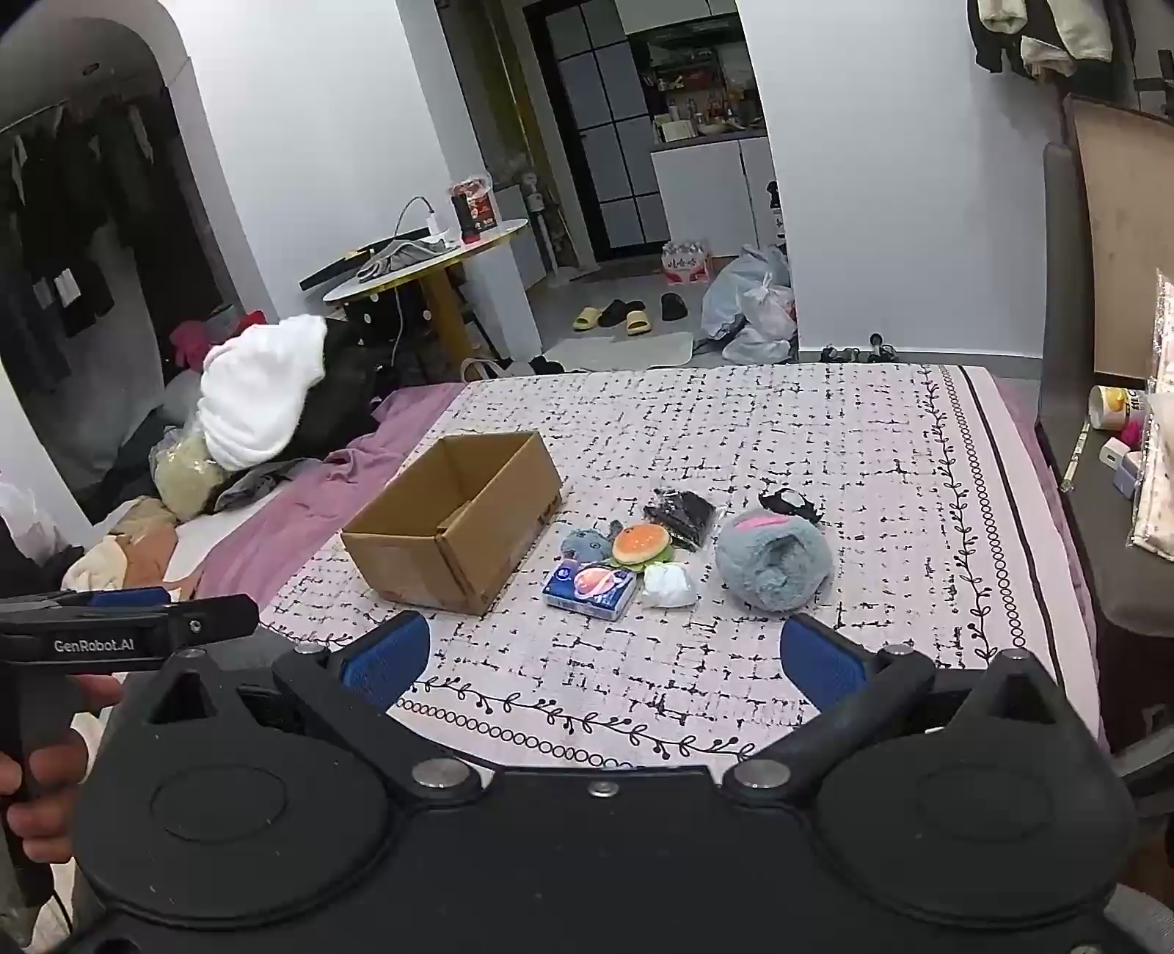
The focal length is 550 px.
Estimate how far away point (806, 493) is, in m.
0.555
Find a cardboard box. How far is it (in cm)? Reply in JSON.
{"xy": [438, 541], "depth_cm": 45.4}
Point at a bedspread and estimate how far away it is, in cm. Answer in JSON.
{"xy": [915, 465], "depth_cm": 53.3}
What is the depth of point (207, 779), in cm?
4.4
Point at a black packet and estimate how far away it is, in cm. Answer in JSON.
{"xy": [687, 514], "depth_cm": 53.0}
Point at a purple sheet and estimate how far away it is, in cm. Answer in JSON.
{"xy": [254, 561], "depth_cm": 70.9}
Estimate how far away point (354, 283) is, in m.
1.215
